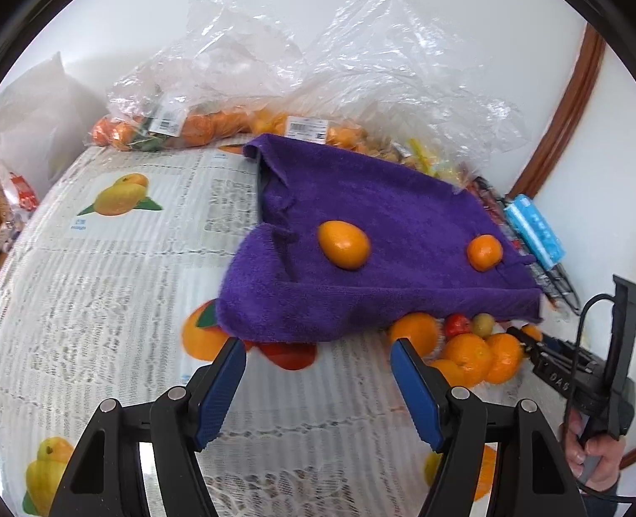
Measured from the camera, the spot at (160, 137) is 22 cm away.
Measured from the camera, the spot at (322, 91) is 27 cm away.
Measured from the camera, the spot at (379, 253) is 22 cm away.
